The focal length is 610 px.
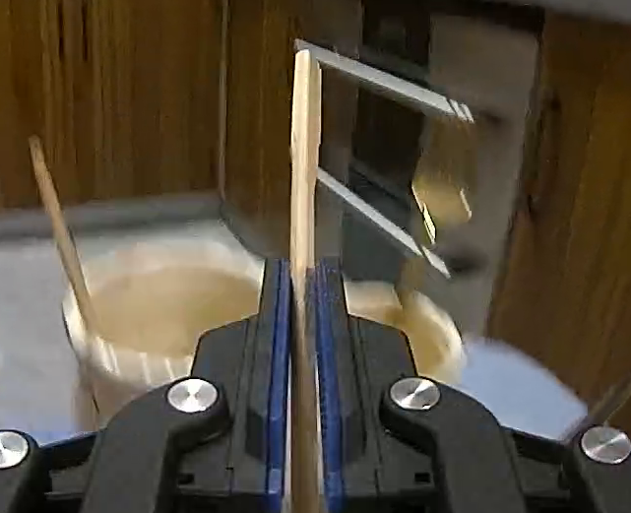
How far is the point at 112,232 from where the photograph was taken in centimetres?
161.0

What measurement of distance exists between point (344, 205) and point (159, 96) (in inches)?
29.84

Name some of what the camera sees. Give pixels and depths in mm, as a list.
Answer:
- cream ceramic holder (157,313): 245 mm
- wooden chopstick (304,157): 145 mm

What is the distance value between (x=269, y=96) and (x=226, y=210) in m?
0.47

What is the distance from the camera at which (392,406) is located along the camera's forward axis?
88mm

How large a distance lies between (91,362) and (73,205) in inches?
57.71

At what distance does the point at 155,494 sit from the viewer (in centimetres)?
7.1

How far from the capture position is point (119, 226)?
5.297ft

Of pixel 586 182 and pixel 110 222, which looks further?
pixel 110 222

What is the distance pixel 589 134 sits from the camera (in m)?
0.58

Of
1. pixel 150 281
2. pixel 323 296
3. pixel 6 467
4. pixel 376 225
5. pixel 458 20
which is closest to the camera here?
pixel 6 467

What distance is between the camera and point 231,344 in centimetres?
10.5

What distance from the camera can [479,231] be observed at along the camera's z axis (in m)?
0.77

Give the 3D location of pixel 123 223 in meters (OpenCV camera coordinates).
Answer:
(-0.527, -0.081, 1.618)

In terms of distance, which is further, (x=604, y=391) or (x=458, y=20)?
(x=458, y=20)

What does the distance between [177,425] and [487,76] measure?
701 mm

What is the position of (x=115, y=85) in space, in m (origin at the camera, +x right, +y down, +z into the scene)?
(-0.508, -0.421, 1.432)

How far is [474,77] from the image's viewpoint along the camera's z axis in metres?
0.72
